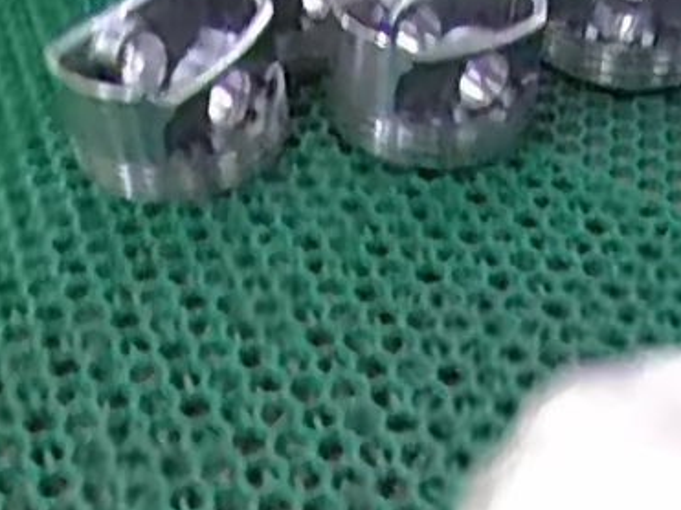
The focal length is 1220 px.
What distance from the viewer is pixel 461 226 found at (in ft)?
1.35

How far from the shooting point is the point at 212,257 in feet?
1.33

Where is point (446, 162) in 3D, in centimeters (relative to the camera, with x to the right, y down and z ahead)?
(3.8, -3.3, 42.7)

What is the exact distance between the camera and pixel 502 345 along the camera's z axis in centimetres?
37.1

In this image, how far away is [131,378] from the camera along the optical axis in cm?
37.1

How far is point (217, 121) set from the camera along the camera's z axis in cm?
42.5

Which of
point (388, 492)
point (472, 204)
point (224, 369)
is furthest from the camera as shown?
point (472, 204)

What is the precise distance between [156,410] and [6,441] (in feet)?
0.13

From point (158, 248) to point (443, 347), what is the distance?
0.336 ft

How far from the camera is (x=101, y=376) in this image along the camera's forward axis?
1.223 ft

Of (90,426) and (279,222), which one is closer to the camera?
(90,426)

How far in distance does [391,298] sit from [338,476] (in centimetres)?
6.8

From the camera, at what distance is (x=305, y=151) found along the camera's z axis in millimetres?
445

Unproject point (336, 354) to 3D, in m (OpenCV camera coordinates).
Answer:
(-0.001, 0.030, 0.373)

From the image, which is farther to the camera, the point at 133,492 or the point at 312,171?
the point at 312,171

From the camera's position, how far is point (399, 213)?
1.381 feet

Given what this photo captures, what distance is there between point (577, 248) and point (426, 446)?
0.10m

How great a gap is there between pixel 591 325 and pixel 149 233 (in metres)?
0.15

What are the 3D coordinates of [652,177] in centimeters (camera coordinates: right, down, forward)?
(11.3, -2.8, 43.3)

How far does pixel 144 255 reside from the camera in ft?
1.34

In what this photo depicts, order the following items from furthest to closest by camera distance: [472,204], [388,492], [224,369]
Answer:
[472,204]
[224,369]
[388,492]

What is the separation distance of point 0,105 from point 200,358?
6.19 inches

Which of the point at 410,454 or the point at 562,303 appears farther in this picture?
the point at 562,303
